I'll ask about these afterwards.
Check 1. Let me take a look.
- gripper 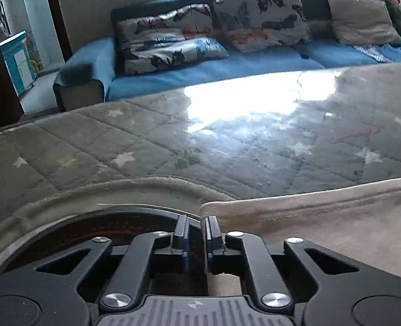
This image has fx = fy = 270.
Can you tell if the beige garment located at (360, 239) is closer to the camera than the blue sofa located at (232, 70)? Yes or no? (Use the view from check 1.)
Yes
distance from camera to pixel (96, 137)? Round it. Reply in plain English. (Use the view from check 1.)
32 cm.
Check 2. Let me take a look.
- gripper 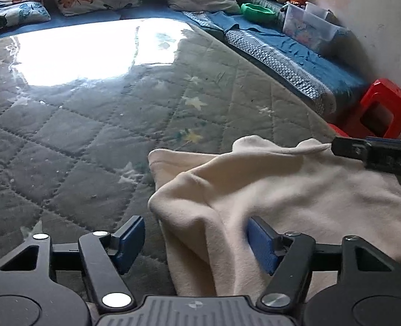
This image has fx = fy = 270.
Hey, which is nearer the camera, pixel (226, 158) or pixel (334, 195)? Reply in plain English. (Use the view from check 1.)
Pixel (334, 195) is nearer the lens.
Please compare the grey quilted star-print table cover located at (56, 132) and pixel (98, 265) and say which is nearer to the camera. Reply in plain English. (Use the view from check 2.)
Should be pixel (98, 265).
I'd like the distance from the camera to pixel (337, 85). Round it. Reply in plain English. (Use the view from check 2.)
Approximately 132 cm.
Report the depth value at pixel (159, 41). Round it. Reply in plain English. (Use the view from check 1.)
148 cm or so.
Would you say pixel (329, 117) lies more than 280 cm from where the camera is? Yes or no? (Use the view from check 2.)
No
